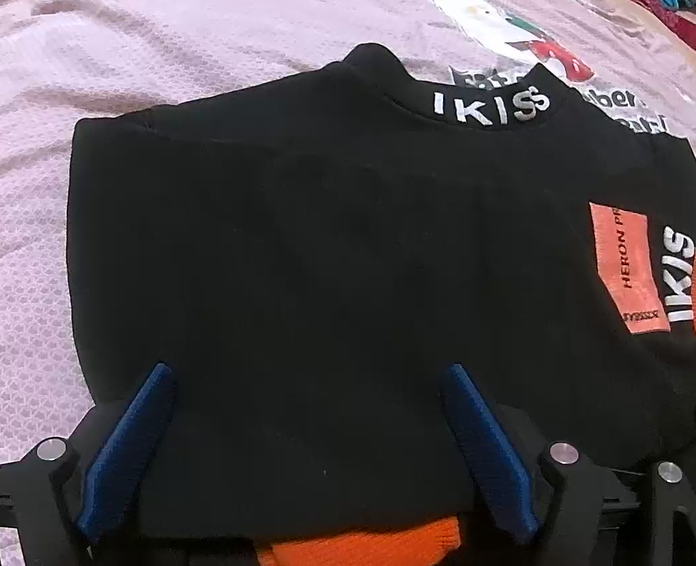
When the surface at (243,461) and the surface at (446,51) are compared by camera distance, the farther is the surface at (446,51).
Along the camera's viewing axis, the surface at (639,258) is 6.8 inches out.
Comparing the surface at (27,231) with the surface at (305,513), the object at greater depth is the surface at (27,231).
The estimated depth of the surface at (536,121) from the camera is 8.8 inches.
